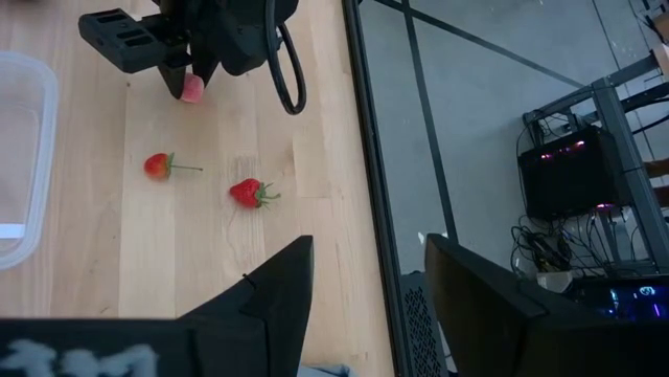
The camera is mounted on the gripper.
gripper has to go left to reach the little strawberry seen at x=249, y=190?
Yes
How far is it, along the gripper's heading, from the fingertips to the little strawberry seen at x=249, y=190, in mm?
About 250mm
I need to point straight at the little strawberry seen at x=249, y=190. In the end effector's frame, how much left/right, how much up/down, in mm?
104mm to the left, 73mm down
